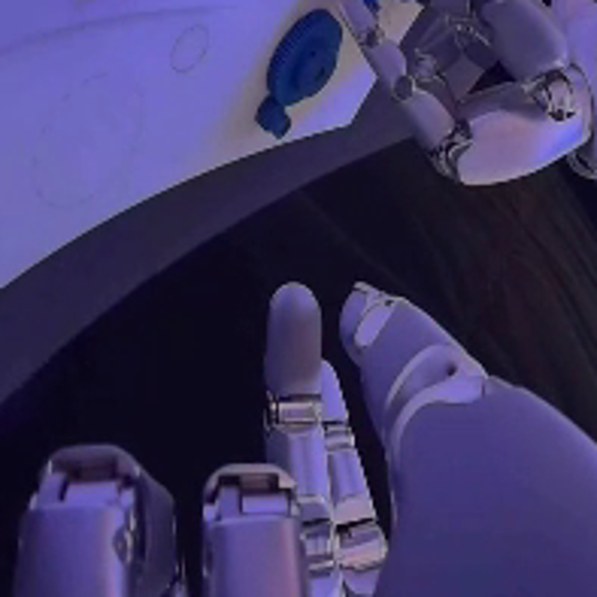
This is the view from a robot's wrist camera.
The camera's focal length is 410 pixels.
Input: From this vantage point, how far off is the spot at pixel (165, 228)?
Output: Roughly 332 mm.
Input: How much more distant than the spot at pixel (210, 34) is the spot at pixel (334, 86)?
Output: Roughly 146 mm.
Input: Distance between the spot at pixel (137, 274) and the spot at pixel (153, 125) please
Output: Roughly 127 mm.
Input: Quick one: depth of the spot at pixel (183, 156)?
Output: Roughly 278 mm.
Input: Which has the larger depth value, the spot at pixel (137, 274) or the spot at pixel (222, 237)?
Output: The spot at pixel (222, 237).
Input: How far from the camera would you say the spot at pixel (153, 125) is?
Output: Roughly 236 mm.
